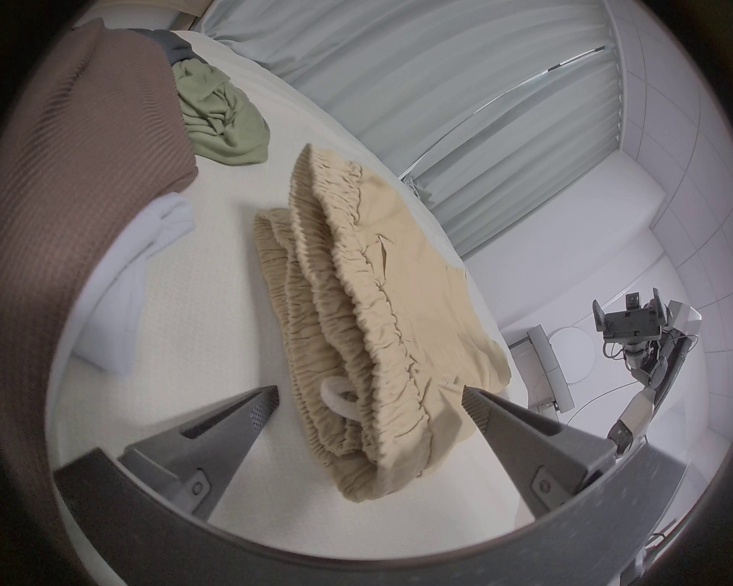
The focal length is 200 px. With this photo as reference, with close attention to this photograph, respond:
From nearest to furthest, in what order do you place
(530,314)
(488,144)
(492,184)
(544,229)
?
(488,144), (492,184), (544,229), (530,314)

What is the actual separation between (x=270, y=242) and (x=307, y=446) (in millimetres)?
103

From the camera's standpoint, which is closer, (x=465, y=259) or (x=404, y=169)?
(x=404, y=169)

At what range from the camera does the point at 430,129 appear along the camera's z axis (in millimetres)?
938

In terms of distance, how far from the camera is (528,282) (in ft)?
5.662

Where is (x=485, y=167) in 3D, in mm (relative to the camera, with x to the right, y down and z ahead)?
(881, -937, 1181)

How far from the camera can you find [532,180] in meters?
1.290

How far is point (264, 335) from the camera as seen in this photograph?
0.275ft

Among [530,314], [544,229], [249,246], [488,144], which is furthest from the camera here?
[530,314]

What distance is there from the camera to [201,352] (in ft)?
0.198

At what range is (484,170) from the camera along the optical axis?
120.6 cm

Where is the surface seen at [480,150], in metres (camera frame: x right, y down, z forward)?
(0.776, -0.975, 1.047)

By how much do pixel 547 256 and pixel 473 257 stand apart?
32.14 inches

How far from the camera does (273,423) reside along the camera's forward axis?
66mm

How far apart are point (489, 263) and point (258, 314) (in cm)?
234.6

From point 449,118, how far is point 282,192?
1.323 meters

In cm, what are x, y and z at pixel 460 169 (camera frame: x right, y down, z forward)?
(66.4, -87.7, 118.2)

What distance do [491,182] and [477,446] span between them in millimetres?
1815

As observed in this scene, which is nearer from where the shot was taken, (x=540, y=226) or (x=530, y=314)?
(x=540, y=226)

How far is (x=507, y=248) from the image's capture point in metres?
1.825

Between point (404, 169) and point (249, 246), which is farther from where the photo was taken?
point (404, 169)

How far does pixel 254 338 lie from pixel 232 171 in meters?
0.126

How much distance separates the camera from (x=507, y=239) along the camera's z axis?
181.5 cm
